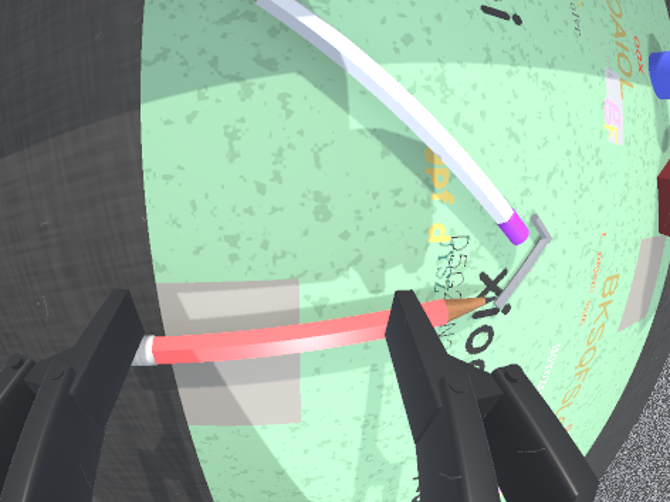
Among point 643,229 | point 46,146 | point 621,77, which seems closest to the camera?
point 46,146

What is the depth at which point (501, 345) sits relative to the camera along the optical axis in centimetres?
13.9

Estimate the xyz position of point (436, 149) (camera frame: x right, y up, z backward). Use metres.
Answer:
(0.033, 0.031, -0.098)

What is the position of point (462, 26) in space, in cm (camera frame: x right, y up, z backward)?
(4.9, 7.9, -9.3)

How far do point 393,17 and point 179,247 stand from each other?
10.3 cm

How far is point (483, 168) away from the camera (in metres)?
0.110

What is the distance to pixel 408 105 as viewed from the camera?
9.0 cm

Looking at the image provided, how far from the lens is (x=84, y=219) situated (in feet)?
0.281

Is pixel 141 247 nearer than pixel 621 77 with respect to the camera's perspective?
Yes

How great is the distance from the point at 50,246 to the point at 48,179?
0.079 ft

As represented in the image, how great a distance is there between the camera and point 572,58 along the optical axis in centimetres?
10.7

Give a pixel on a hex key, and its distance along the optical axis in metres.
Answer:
(525, 263), 0.124 metres

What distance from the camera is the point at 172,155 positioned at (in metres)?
0.087

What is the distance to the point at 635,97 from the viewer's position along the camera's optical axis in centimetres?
12.2

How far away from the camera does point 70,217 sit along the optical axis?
8.4 cm

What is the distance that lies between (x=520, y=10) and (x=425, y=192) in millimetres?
92

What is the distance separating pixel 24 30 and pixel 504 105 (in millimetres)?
181

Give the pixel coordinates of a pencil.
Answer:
(385, 94)
